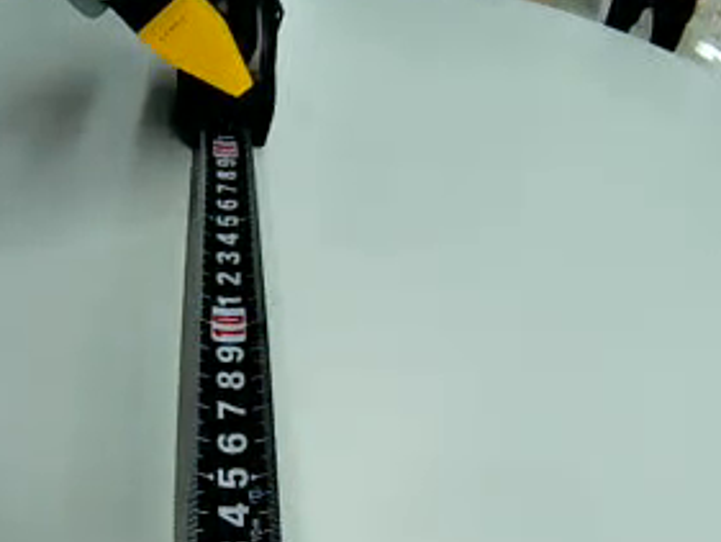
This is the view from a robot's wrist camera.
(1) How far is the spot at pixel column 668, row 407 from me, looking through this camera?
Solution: 19 centimetres.
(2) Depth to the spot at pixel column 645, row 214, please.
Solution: 29 centimetres.
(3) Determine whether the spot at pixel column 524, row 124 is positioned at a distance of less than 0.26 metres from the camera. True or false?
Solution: False.
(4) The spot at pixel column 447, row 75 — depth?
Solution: 35 centimetres.
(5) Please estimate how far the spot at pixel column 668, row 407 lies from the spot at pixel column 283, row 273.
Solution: 16 centimetres.
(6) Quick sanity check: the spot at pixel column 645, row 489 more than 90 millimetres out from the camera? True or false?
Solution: True.
